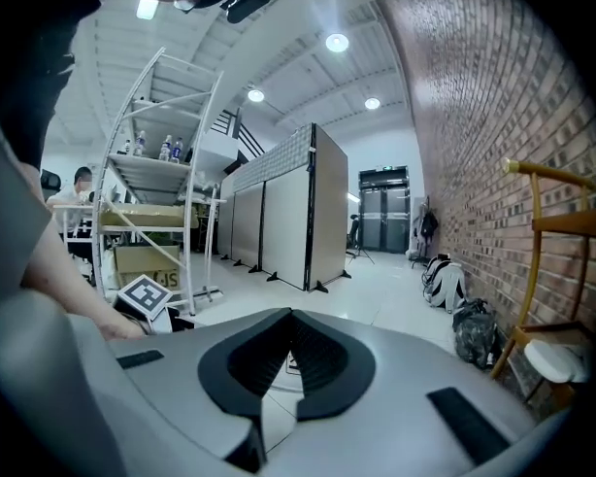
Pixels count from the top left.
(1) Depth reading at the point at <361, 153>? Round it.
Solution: Approximately 5.0 meters.
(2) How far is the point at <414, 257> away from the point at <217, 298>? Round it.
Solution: roughly 4.1 meters
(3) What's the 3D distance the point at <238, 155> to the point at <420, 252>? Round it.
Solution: About 5.2 meters.
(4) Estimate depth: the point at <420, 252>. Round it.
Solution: Estimated at 3.0 meters.
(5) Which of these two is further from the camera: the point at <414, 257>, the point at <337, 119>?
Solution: The point at <337, 119> lies farther out.
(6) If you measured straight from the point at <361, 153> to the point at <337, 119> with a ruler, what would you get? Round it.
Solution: Roughly 2.0 meters in a straight line.
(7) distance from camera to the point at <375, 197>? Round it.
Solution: The point at <375, 197> sits about 5.0 meters away.
